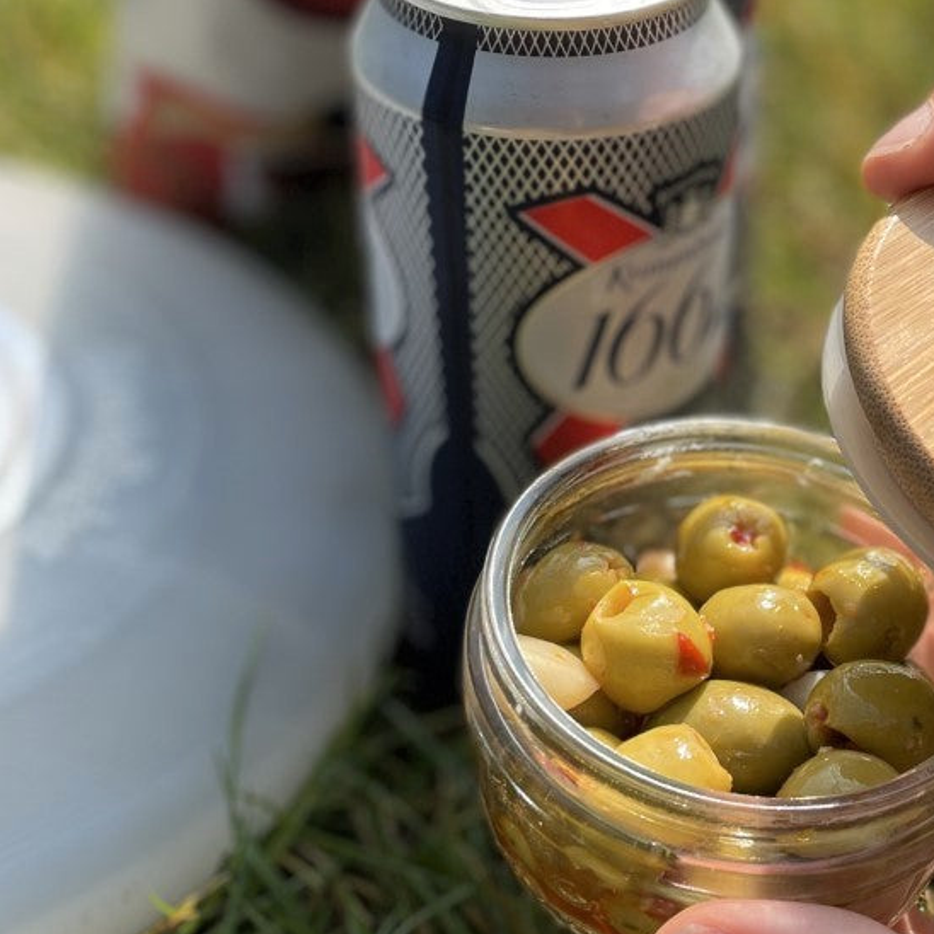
Please tell me the depth of the glass jar rim as seen from the camera. A rough figure will do. 41 centimeters
Please tell me the depth of the glass jar seen at <657, 820> as seen from the camera. A rough figure will do. 41 centimeters
Please tell me the depth of point <905, 803> as seen from the camera. A rough figure will do. 41 centimeters
Please tell me the depth of the jar of olives seen at <714, 723> as seen from the camera. A rough figure will do. 43 centimeters
